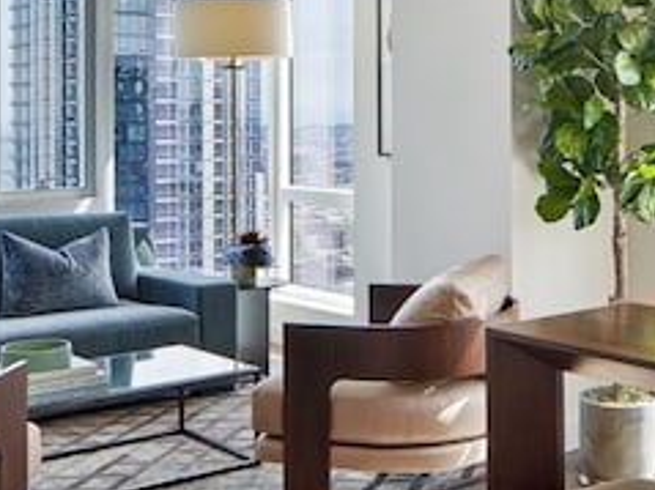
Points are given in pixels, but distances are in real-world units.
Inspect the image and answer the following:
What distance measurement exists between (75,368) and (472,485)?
1.47m

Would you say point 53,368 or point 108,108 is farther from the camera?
point 108,108

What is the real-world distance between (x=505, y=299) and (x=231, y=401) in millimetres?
1919

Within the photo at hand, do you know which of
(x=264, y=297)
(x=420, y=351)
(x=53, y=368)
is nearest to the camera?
(x=420, y=351)

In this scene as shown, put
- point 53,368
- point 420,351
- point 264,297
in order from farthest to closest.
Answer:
point 264,297 > point 53,368 > point 420,351

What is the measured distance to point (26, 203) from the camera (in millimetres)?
6591

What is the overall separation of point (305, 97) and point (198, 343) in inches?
72.8

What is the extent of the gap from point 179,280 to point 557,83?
248 cm

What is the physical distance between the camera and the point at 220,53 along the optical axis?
19.4ft

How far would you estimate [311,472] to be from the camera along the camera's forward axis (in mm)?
3707

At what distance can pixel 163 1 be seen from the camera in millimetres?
6881

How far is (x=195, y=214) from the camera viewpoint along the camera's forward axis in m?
7.16

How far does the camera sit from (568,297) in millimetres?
4718

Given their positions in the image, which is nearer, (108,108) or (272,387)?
(272,387)

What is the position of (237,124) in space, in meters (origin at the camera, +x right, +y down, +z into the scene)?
(-0.53, -0.72, 7.16)

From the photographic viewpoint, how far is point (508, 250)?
4.51m

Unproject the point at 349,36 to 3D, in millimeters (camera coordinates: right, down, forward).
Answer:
(120, -1154, 6582)

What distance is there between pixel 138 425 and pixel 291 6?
257 cm

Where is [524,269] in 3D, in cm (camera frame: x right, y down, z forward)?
(75, 10, 454)

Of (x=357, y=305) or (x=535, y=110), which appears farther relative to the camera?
(x=357, y=305)

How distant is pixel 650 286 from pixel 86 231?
2886mm

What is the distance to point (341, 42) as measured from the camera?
263 inches

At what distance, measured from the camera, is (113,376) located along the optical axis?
4.69 metres
